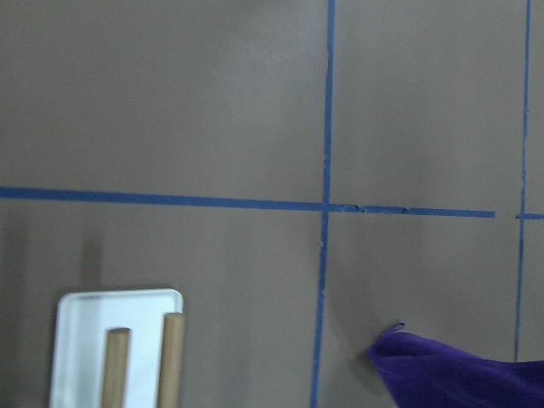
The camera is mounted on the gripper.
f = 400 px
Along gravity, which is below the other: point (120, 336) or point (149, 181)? point (149, 181)
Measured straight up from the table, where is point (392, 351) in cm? 1.9
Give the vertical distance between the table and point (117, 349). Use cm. 13.6
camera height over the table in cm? 39.9
